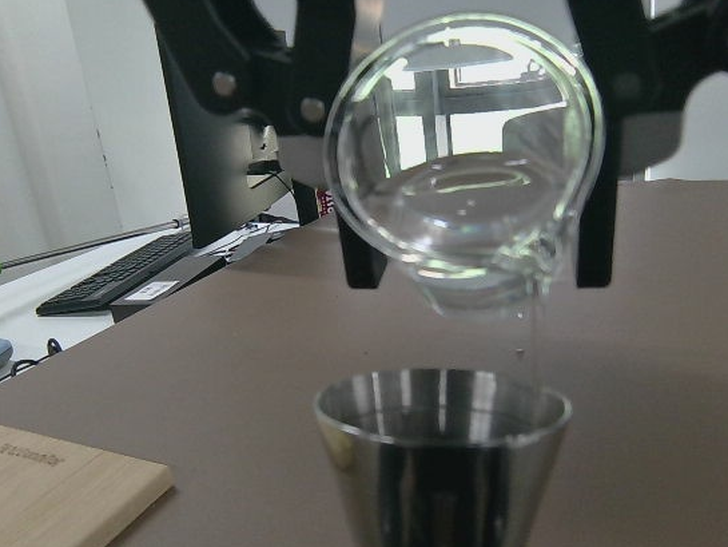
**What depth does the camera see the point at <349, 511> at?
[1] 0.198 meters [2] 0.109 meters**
2

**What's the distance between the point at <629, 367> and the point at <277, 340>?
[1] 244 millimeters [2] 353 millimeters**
2

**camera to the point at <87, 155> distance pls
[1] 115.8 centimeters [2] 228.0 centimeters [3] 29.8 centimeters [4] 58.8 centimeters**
2

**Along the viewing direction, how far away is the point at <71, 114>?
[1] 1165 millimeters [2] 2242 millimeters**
2

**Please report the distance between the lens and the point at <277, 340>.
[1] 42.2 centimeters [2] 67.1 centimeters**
2

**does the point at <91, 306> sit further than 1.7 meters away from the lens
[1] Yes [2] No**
2

